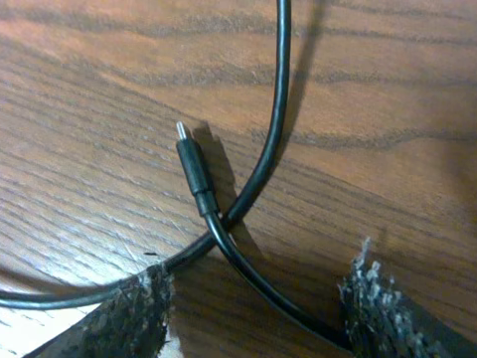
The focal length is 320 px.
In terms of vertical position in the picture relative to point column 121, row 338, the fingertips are further up.
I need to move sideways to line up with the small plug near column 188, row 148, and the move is 2.0 cm left.
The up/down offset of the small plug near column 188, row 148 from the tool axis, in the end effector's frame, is 3.5 cm up.
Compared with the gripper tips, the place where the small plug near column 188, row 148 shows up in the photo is higher.
